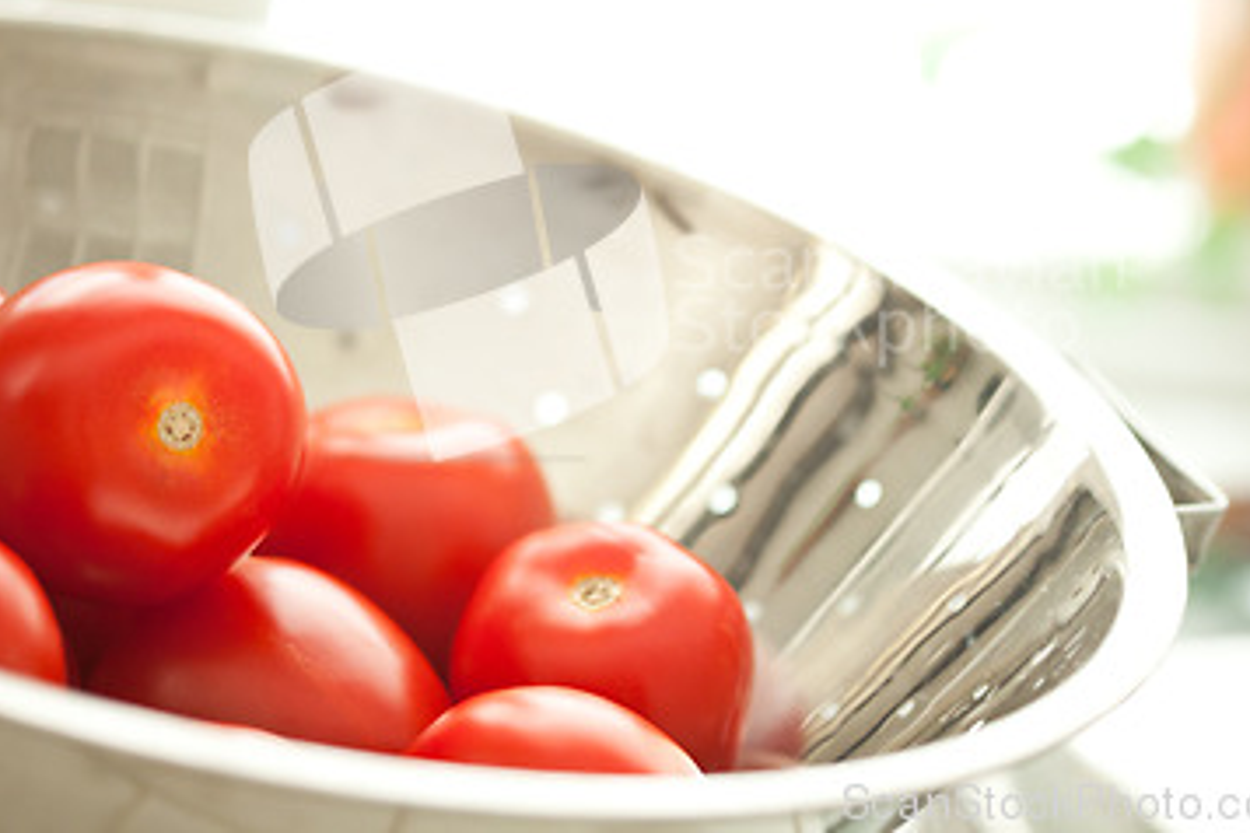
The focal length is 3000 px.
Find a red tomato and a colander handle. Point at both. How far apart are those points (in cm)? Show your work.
Red tomato: at (124, 432), depth ≈ 50.4 cm
Colander handle: at (1174, 477), depth ≈ 55.0 cm
Difference in the image plane ≈ 18.5 cm
Depth difference = 55.0 - 50.4 = 4.6 cm
Total distance = √(difference in the image plane² + depth difference²) = √(18.5² + 4.6²) = 19.1 cm
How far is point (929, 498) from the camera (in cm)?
56.1
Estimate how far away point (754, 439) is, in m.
0.601
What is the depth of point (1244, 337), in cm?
132.8
